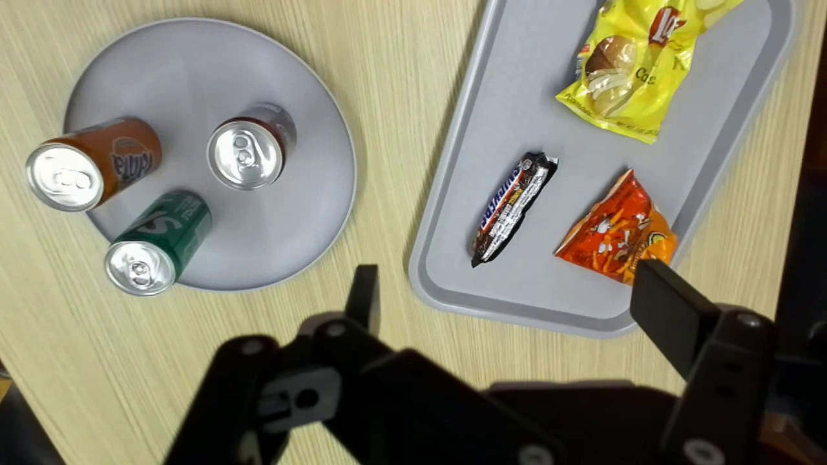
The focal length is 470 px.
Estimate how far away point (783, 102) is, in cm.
49.6
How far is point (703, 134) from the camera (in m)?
0.498
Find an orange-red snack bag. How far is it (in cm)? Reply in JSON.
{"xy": [614, 236], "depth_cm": 49.1}
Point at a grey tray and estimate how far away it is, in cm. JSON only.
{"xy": [446, 187], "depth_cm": 48.5}
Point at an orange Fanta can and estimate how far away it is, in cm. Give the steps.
Position in the image: (97, 161)
Edges: (30, 186), (160, 146)
Span in pixels = sqrt((160 - 30)^2 + (186 - 146)^2) = 136 px
Actual span: about 10.7 cm
Depth = focal length * actual span / span in pixels = 470 * 10.7 / 136 = 37.0 cm
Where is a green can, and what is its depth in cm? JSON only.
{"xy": [161, 239], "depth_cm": 38.1}
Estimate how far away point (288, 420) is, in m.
0.104
